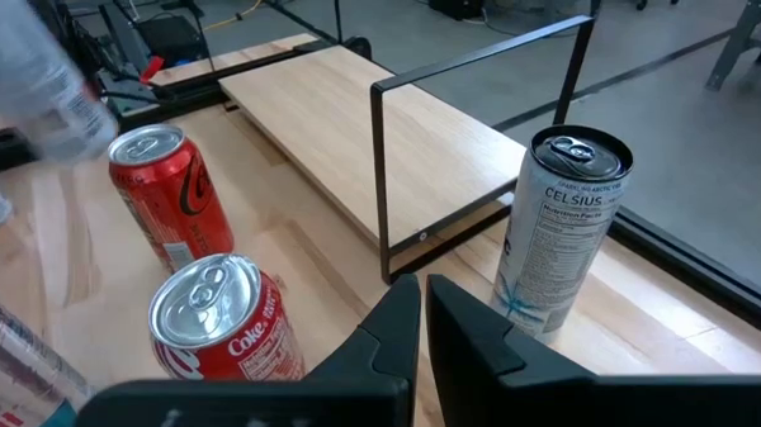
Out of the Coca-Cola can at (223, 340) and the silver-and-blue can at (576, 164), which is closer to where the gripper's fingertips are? Coca-Cola can
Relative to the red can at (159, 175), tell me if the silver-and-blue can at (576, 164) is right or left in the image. right
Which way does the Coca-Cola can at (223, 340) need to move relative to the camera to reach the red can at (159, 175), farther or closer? farther
